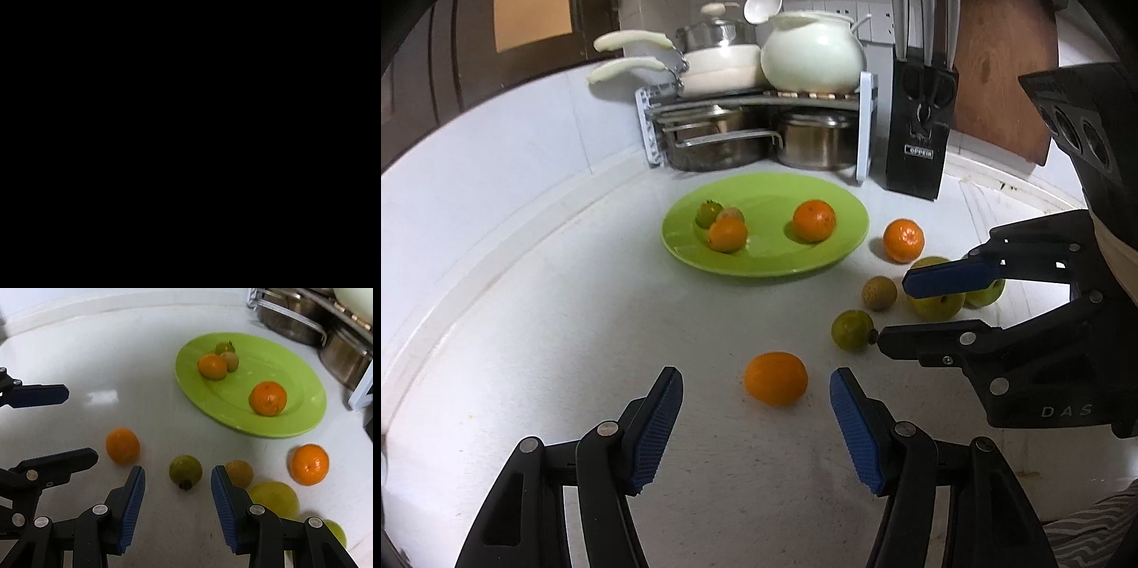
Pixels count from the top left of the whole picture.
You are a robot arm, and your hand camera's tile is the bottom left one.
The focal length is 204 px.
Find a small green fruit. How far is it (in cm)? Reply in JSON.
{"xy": [185, 472], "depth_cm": 16.1}
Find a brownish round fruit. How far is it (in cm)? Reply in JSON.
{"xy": [240, 473], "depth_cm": 16.2}
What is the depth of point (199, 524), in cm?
15.2
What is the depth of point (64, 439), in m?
0.202
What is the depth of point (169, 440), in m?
0.207
